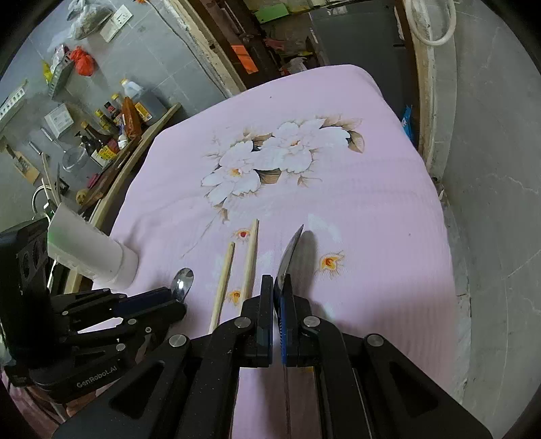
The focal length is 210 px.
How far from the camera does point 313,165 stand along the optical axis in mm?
176

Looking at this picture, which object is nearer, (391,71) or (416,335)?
(416,335)

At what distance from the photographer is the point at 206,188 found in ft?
0.75

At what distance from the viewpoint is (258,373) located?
0.10 metres

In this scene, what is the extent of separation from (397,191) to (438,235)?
45 mm

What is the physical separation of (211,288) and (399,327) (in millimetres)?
132

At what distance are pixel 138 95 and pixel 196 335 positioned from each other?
0.84 metres

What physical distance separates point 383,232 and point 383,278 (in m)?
0.03

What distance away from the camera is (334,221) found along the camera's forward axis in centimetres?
13.7

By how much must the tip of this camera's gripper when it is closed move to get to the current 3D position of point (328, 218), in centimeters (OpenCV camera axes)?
(3.8, -4.3, 1.1)

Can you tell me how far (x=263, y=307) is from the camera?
0.09 metres

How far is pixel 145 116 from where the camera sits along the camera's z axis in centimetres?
61.9

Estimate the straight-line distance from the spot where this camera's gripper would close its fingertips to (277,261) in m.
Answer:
0.02

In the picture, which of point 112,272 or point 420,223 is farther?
point 112,272

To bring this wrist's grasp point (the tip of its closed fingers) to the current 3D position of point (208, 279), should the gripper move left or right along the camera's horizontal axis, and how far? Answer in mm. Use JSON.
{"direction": "left", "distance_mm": 52}

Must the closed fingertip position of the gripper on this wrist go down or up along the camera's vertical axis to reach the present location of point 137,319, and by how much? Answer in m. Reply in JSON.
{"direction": "down", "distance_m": 0.030}

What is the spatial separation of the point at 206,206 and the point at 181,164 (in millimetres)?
138

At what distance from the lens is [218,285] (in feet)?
0.49

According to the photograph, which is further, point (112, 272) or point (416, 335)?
point (112, 272)

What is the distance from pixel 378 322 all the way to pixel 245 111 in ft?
1.09

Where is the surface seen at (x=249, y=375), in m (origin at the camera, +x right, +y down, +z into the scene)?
(-0.014, 0.091, 0.105)

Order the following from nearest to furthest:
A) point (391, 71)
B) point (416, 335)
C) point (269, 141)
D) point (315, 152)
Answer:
point (416, 335) → point (315, 152) → point (269, 141) → point (391, 71)

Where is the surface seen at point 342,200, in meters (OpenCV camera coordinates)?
(0.051, -0.020, 0.144)

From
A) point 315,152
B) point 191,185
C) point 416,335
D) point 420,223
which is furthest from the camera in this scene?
point 191,185

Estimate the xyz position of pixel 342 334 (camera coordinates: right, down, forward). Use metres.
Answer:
(0.028, 0.043, 0.072)

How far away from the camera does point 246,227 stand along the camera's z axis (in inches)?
6.59

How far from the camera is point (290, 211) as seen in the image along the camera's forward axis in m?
0.16
